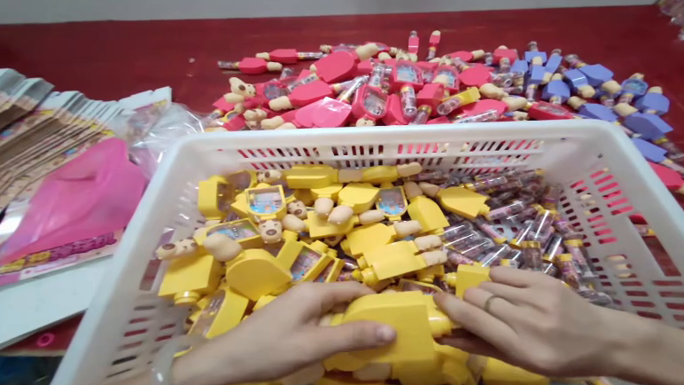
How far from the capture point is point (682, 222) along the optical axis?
261 mm

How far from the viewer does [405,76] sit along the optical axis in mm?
447

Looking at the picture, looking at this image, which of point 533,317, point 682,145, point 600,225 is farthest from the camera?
point 682,145

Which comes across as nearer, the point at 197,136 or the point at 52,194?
the point at 197,136

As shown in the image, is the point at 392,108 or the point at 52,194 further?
the point at 52,194

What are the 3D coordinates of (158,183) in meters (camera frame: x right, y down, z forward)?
(-0.219, -0.016, 0.359)

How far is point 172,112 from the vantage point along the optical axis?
2.125 ft

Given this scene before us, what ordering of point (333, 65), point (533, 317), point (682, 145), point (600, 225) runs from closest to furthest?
point (533, 317) → point (600, 225) → point (333, 65) → point (682, 145)

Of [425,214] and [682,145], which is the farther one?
[682,145]

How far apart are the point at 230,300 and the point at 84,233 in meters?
0.38

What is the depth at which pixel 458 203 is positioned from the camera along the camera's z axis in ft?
1.46

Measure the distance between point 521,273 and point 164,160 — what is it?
0.42m

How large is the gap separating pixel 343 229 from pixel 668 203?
0.39 metres

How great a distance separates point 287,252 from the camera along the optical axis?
38.0 centimetres

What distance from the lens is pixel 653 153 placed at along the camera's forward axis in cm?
48.4

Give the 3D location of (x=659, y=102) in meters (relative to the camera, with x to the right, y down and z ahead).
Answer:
(0.698, -0.258, 0.530)

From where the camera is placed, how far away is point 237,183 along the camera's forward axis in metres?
0.48

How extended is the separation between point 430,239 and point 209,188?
33.2 centimetres

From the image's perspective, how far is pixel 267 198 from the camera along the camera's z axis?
1.372 feet

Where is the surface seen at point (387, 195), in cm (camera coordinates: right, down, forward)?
(8.1, 0.6, 47.7)

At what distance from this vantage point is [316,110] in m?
0.43

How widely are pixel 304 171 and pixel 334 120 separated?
0.374ft

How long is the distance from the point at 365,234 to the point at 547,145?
13.06 inches
